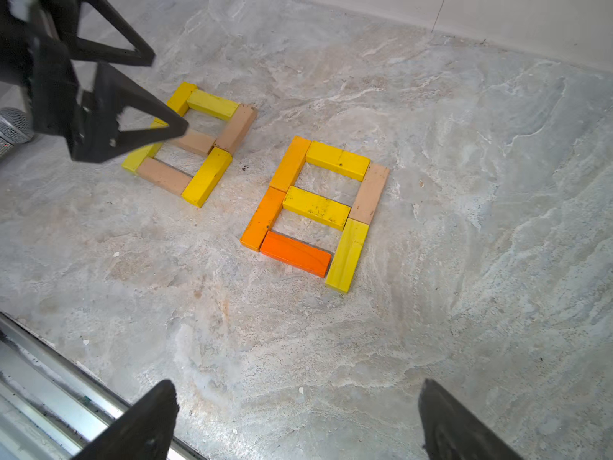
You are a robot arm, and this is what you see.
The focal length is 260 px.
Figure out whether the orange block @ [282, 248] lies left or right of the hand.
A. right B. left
B
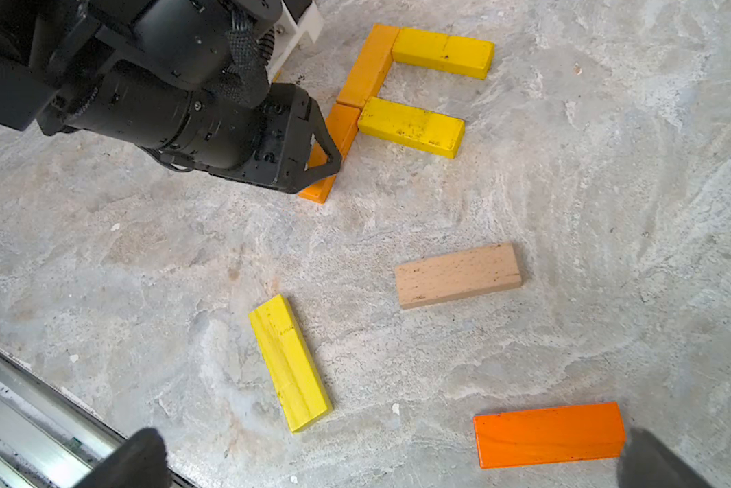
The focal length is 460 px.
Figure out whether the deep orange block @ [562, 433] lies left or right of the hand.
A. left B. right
B
